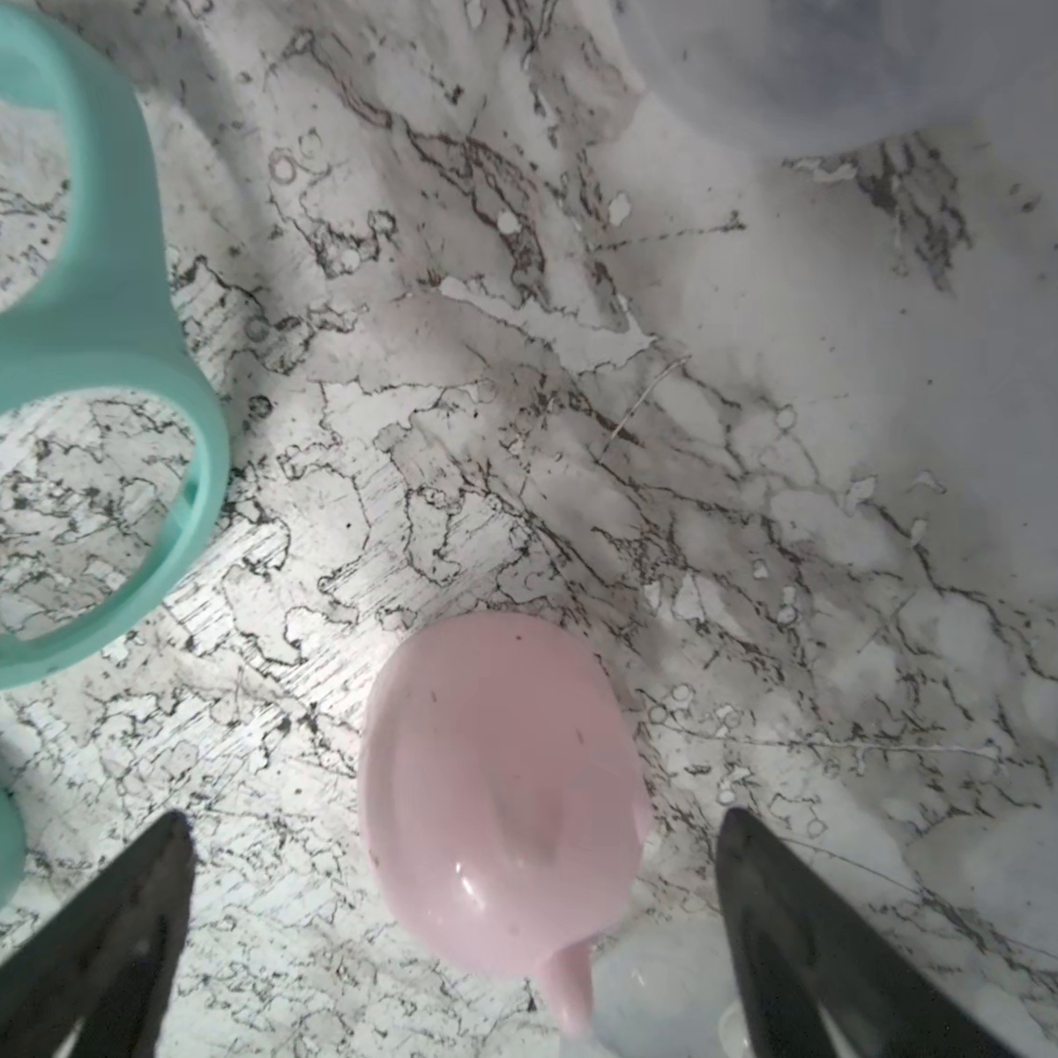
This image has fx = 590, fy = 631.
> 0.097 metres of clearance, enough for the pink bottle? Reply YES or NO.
YES
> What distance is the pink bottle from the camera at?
About 0.107 metres
